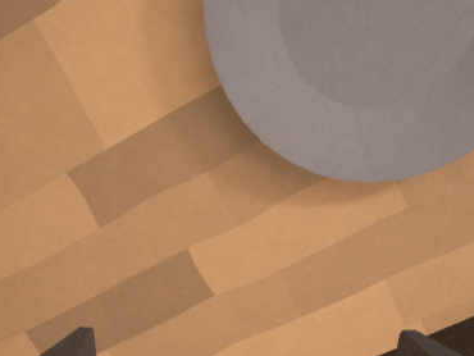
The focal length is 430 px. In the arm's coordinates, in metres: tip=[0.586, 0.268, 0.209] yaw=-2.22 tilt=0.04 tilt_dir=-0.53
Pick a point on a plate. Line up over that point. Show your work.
Plate: at (370, 73)
Spot straight below the gripper: (217, 164)
Offset right in the image ≈ 0.111 m
Offset up in the image ≈ 0.068 m
Image right, in the arm's axes = (cos(yaw), sin(yaw)) = (cos(-2.22), sin(-2.22)) = (-0.605, -0.797)
Image up, in the arm's axes = (-sin(yaw), cos(yaw)) = (0.797, -0.605)
Move = offset right × image right + offset up × image up = 0.111 × (-0.605, -0.797) + 0.068 × (0.797, -0.605) = (-0.013, -0.130) m
Goal = tip + move = (0.586, 0.268) + (-0.013, -0.130) = (0.573, 0.138) m
Distance to move = √((-0.013)² + (-0.130)²) = 0.131 m
Lined up before the move (within 0.02 m)? 0.131 ≥ 0.02, so no
